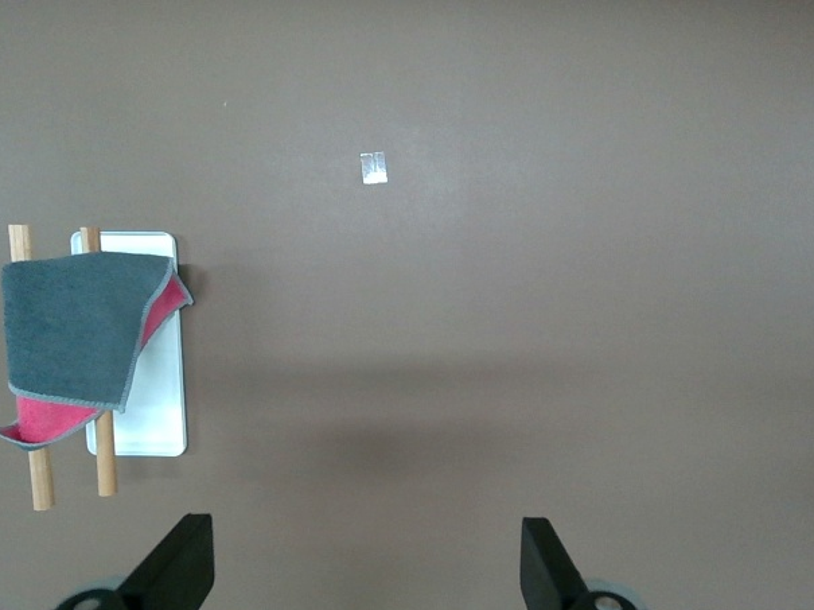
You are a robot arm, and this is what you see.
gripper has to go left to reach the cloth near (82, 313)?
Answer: Yes
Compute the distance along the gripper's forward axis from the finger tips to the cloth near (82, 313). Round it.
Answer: 11 in
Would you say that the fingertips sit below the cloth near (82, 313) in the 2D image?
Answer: Yes
